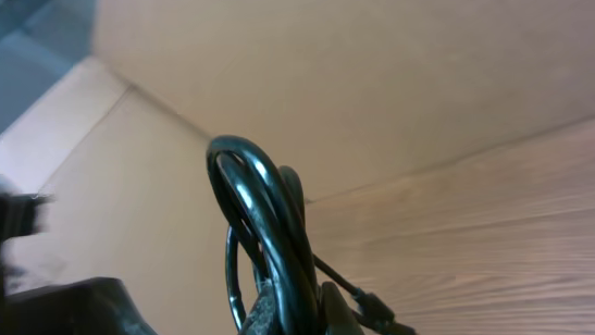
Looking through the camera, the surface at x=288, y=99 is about 79 centimetres away.
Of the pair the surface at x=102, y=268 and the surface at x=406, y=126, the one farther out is the surface at x=102, y=268.
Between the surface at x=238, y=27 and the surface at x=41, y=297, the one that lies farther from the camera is the surface at x=238, y=27.
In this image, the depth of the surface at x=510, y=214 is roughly 55 centimetres.
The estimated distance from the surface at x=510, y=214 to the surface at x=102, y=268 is 93 centimetres.
